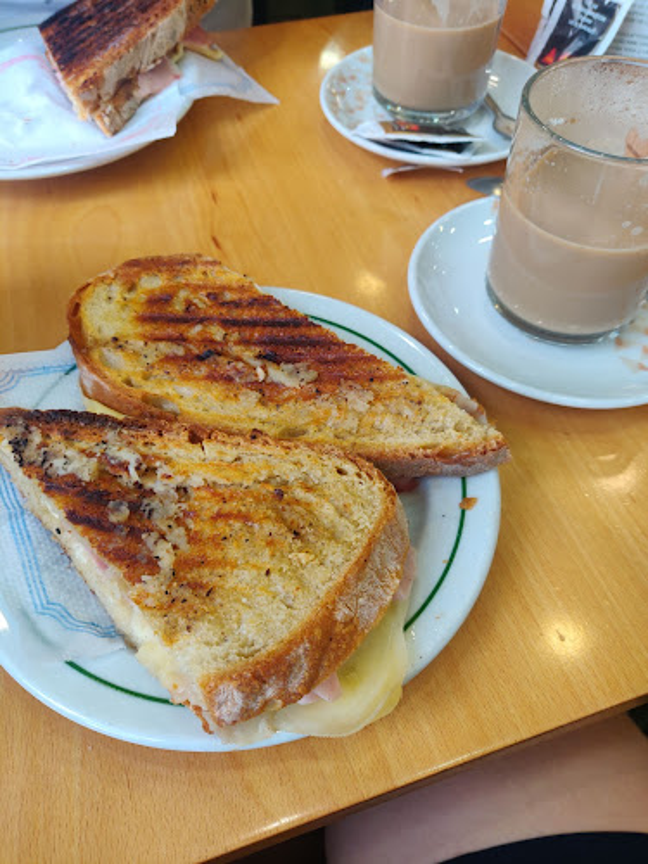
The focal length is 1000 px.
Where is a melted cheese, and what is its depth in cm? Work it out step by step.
Location: (356, 695)
Opposite edges: (227, 742), (406, 648)
Span in pixels = sqrt((406 - 227)^2 + (742 - 648)^2) = 202 px
True span ≈ 6.6 cm
Distance = focal length * true span / span in pixels = 1000 * 6.6 / 202 = 32.7 cm
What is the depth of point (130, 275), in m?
0.422
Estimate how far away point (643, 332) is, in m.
0.429
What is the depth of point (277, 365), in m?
0.397
